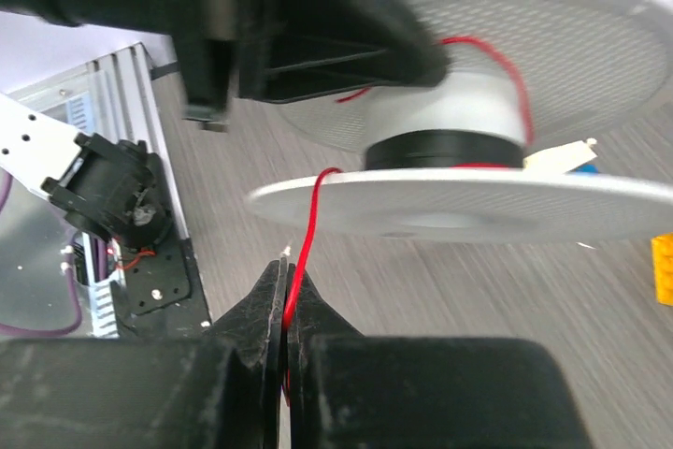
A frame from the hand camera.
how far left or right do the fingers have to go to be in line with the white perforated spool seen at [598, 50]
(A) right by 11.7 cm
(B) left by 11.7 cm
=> (A)
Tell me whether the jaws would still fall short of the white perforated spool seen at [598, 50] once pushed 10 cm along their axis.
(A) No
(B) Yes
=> (A)
